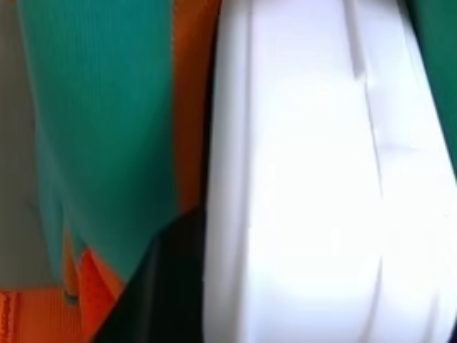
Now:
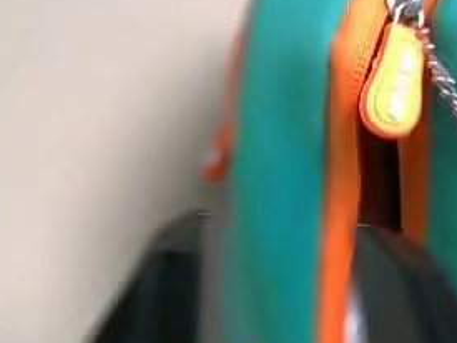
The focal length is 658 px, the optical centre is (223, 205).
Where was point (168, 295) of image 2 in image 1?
on the gripper
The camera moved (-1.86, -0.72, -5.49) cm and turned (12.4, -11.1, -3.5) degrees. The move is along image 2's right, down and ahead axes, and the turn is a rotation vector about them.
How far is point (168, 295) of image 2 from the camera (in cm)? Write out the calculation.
In image 1: it moves with the camera, so can't triangulate
Depth ~ 10.0 cm
